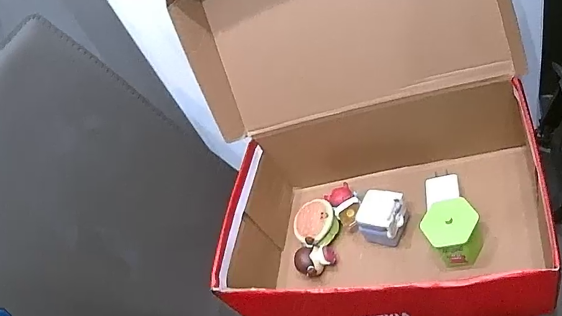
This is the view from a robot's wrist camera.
If you stuck a marker halfway between the grey padded seat @ (42, 196) and the green hexagonal block @ (450, 228), which side of the marker would the grey padded seat @ (42, 196) be on, left or right? Return JSON.

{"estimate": "left"}

A person facing toward the camera: which side of the white plug @ (443, 188) is the burger toy @ (315, 221) on for them, left or right? Return JSON.

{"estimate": "right"}

Hit the green hexagonal block @ (450, 228) from its right side, as seen in the image: would it move toward the picture's middle? Return JSON.

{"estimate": "yes"}

To tow the white plug @ (443, 188) over to the grey padded seat @ (42, 196), which way should the robot drag it, right or left? Return JSON.

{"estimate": "left"}

